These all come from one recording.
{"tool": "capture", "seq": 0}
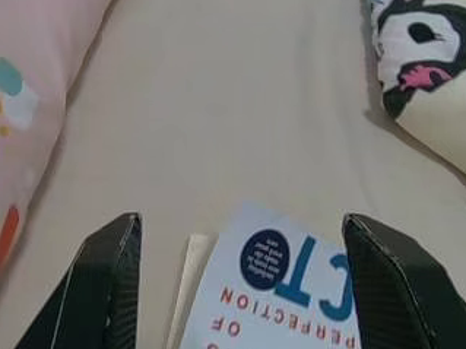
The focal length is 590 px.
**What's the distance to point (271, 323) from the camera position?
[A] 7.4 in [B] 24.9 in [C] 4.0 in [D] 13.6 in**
D

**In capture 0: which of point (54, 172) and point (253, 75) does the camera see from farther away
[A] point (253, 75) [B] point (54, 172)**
A

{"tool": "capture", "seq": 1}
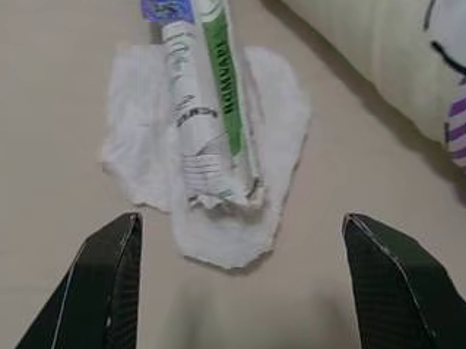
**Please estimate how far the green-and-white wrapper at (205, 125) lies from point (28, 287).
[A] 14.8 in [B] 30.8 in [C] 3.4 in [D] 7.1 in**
C

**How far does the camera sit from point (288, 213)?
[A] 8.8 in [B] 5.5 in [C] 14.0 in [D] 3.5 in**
A

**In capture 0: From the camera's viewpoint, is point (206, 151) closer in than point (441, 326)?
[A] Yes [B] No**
B

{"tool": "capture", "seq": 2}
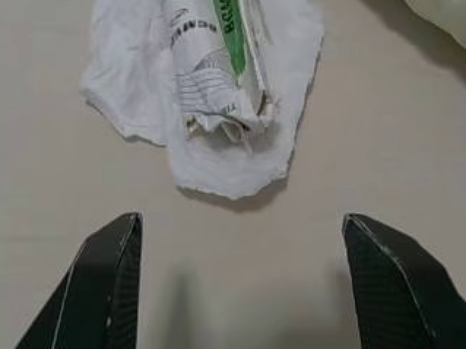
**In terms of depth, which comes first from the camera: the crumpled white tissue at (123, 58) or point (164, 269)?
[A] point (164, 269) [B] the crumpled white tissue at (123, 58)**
A

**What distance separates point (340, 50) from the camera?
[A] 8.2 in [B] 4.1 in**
A

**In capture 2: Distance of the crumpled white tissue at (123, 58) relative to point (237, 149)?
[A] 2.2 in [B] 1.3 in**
A

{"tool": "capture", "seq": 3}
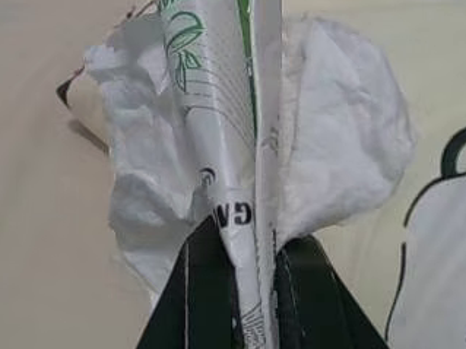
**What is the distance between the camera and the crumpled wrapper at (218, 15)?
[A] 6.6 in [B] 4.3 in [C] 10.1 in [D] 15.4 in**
B

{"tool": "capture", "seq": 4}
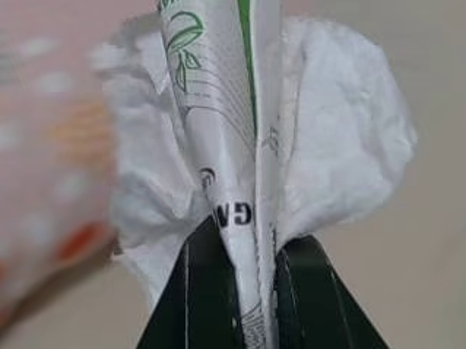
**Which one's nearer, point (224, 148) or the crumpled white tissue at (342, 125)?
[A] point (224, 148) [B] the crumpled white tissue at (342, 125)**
A

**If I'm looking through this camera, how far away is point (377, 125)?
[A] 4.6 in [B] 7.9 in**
A

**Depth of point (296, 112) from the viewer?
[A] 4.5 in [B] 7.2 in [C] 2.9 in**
A

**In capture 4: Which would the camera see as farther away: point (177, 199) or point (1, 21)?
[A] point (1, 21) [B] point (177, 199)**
A

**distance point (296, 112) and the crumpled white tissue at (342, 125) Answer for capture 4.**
0.4 in

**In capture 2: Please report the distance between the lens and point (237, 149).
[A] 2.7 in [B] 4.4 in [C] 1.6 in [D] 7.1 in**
D

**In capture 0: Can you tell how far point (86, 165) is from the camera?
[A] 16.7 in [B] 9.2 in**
A

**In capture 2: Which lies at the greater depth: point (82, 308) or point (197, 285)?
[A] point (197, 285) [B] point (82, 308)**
A

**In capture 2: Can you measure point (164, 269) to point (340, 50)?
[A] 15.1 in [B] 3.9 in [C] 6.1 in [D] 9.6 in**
B

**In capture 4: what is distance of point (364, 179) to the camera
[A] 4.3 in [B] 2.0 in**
A

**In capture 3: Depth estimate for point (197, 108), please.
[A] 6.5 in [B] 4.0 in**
B

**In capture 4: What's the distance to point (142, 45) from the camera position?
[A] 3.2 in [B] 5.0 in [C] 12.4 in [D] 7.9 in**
B

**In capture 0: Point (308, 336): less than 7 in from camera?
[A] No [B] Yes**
A

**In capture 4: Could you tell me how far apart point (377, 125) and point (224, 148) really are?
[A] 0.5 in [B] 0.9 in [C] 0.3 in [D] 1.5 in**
D

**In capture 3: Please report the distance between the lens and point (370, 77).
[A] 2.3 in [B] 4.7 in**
B

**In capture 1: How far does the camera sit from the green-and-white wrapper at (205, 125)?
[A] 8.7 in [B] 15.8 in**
A

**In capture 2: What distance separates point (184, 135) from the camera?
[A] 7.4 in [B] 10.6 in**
A

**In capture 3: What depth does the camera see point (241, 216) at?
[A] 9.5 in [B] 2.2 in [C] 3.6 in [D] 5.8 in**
C

